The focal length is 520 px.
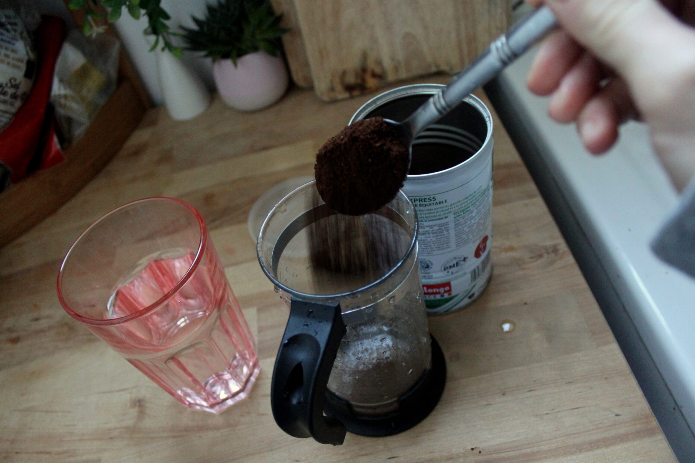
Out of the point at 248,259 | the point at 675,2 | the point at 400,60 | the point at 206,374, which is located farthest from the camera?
the point at 400,60

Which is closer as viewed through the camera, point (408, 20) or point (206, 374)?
point (206, 374)

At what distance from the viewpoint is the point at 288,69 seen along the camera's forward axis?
2.48ft

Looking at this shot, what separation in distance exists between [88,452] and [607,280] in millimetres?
526

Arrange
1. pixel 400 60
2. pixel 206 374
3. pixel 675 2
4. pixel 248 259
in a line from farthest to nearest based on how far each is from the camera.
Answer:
pixel 400 60, pixel 248 259, pixel 206 374, pixel 675 2

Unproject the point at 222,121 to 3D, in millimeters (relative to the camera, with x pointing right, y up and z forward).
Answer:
(-181, 158, 745)

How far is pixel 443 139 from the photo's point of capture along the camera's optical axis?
45 centimetres

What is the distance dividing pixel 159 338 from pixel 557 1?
14.5 inches

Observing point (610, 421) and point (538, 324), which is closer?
point (610, 421)

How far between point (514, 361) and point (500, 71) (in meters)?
0.27

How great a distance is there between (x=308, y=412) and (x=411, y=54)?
0.51 metres

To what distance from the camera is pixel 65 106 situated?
2.16ft

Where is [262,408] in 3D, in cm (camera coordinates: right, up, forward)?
(-8, -16, 46)

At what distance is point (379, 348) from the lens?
15.7 inches

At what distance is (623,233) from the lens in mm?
524

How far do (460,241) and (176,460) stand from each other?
0.30 metres

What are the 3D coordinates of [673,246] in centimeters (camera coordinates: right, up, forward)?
(15, -1, 24)

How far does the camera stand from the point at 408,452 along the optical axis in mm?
414

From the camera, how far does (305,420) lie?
30 cm

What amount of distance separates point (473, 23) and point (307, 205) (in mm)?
391

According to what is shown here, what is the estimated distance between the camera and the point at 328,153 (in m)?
0.33

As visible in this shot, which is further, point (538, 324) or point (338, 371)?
point (538, 324)

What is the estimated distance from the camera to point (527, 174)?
0.59m
